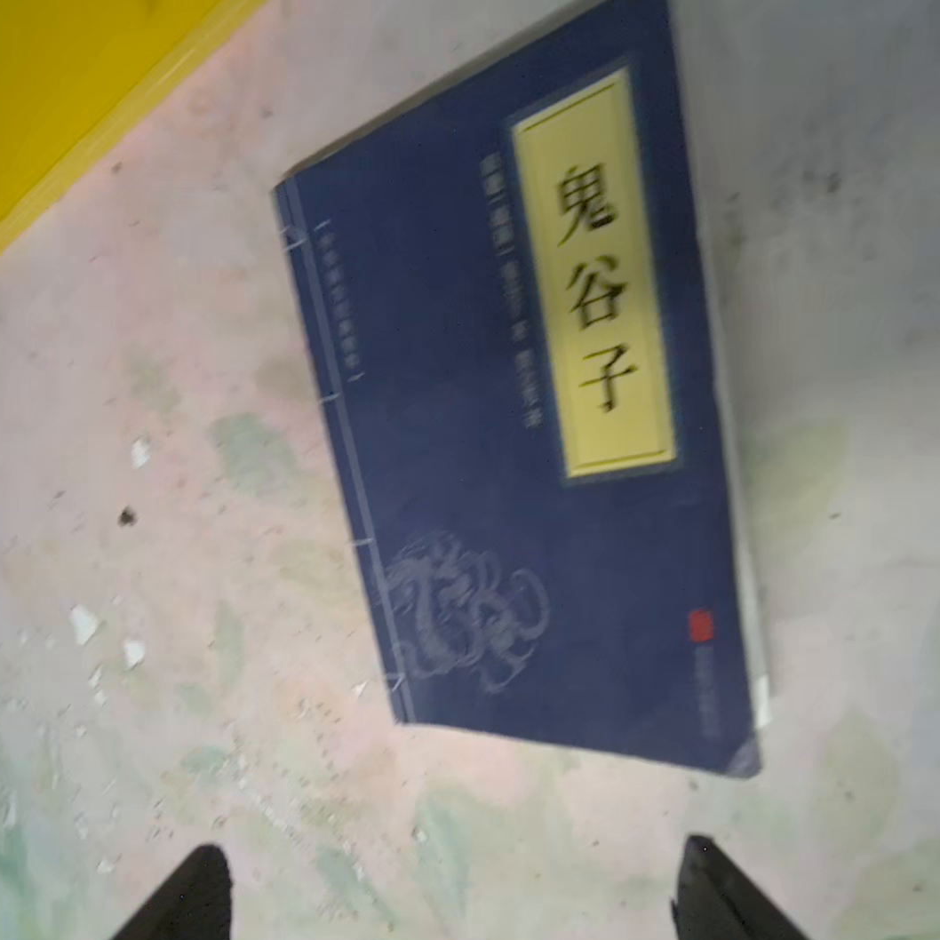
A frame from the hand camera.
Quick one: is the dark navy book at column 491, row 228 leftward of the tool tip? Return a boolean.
False
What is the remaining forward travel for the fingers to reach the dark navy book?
~0.131 m
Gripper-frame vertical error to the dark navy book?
0.081 m up
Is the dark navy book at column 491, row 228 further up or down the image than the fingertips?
Up
